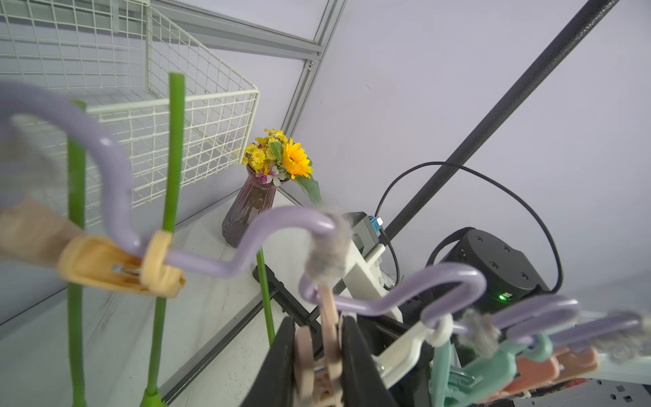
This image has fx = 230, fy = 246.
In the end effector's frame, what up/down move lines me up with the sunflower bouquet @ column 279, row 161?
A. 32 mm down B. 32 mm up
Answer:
A
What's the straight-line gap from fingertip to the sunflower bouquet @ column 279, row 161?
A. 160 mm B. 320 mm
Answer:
B
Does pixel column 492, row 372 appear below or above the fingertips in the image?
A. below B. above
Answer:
A
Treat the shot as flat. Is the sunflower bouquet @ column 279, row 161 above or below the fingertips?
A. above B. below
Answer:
A
